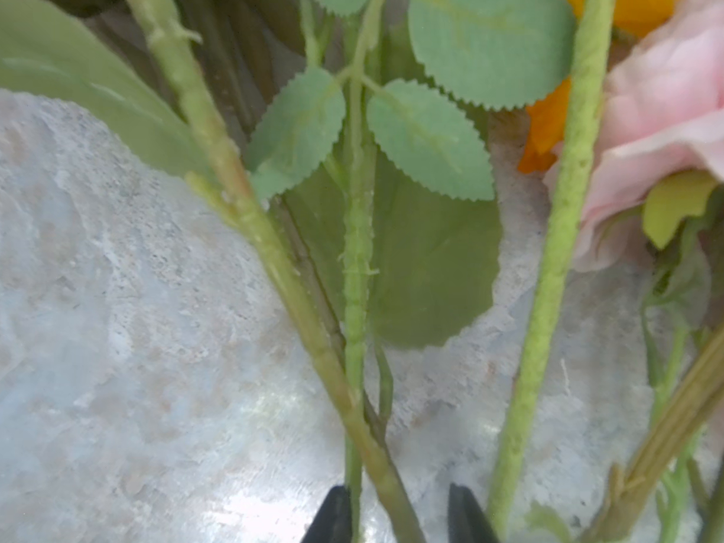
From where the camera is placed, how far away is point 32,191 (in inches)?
5.22

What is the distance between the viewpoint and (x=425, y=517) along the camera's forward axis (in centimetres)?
12.3

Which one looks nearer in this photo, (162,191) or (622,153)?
(622,153)

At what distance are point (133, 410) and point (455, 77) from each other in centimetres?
12.9

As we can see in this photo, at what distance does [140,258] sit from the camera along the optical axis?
130 millimetres

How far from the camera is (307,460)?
0.414ft

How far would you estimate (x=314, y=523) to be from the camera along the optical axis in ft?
0.24

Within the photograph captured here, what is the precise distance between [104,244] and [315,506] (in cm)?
10.1

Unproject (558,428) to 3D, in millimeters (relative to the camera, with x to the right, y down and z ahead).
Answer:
(63, 47, 119)

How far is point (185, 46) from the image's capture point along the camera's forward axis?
0.230ft

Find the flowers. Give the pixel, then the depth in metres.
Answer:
(709, 87), 0.070 metres

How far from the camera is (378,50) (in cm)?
9.0

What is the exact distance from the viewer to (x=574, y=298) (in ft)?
0.39

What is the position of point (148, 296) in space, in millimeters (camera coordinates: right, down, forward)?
(-65, 8, 130)

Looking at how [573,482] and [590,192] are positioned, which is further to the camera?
[573,482]

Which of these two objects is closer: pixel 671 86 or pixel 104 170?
pixel 671 86

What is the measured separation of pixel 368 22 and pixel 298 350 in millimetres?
86

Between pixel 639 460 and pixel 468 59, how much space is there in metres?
0.09
